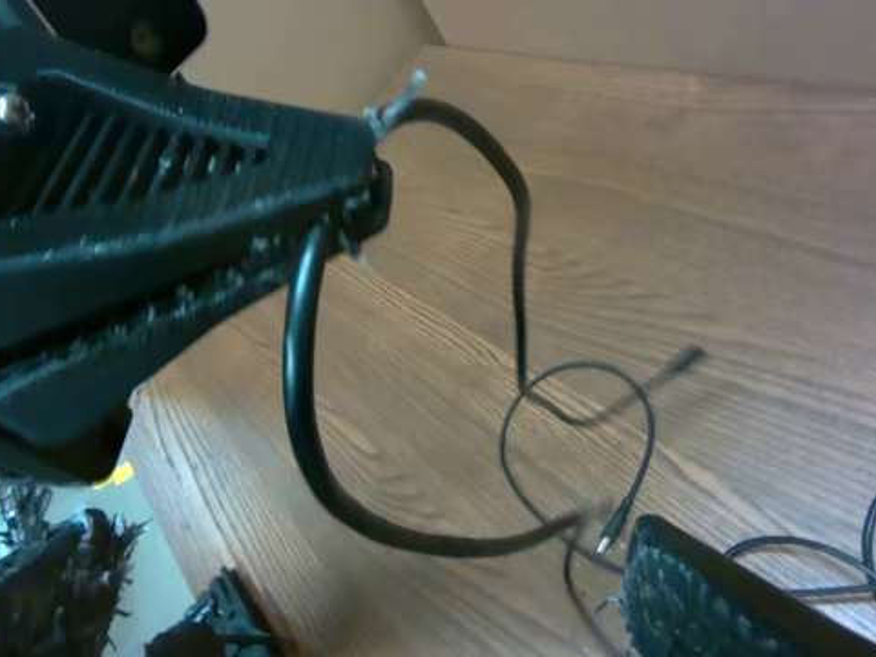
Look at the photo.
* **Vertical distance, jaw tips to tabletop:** 16.4 inches
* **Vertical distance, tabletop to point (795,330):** 0.0 inches
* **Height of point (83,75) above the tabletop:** 18.8 inches
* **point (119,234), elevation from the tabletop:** 18.4 inches
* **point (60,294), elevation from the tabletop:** 18.4 inches
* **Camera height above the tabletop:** 19.7 inches
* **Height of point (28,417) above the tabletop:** 17.8 inches
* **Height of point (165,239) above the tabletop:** 18.2 inches
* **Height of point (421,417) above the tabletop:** 0.0 inches
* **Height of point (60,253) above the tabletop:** 18.5 inches
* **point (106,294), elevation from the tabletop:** 18.2 inches
